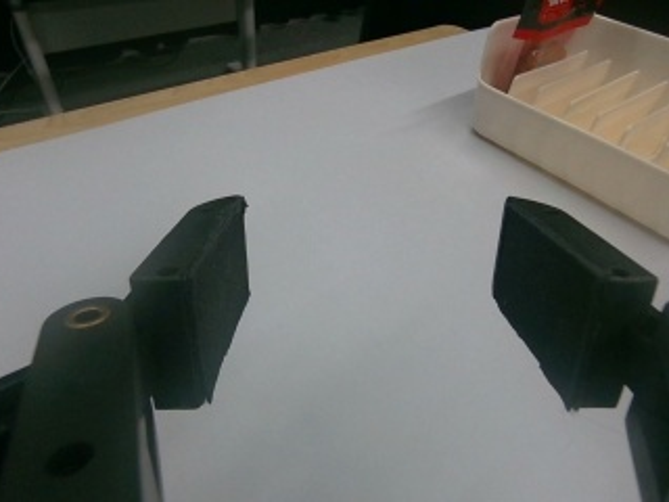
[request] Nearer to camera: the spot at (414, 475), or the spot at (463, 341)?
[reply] Comparing the spot at (414, 475) and the spot at (463, 341), the smaller distance from the camera belongs to the spot at (414, 475).
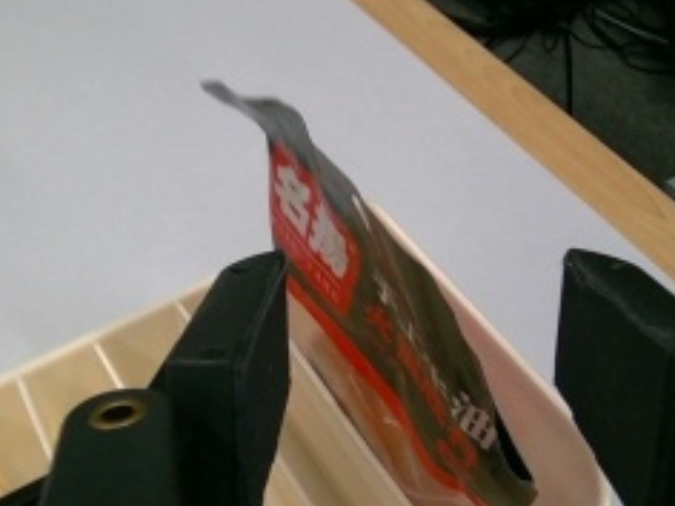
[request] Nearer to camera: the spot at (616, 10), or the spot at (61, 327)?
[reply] Comparing the spot at (616, 10) and the spot at (61, 327), the smaller distance from the camera belongs to the spot at (61, 327).
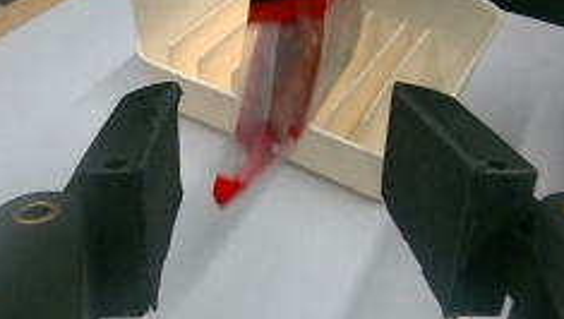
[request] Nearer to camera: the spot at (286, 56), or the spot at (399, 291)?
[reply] Comparing the spot at (286, 56) and the spot at (399, 291), the smaller distance from the camera belongs to the spot at (286, 56).
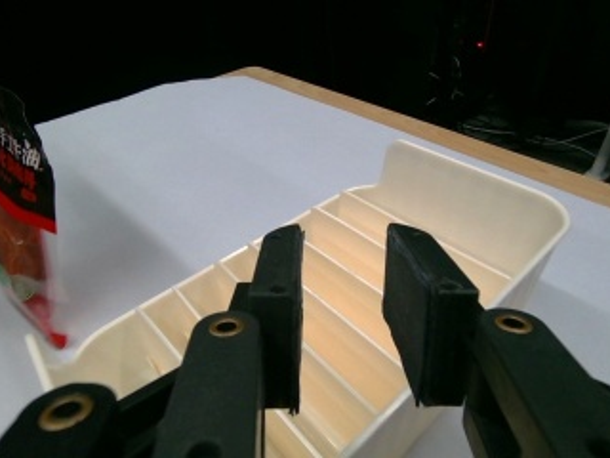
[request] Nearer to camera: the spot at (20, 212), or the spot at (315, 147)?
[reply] Comparing the spot at (20, 212) and the spot at (315, 147), the smaller distance from the camera belongs to the spot at (20, 212).
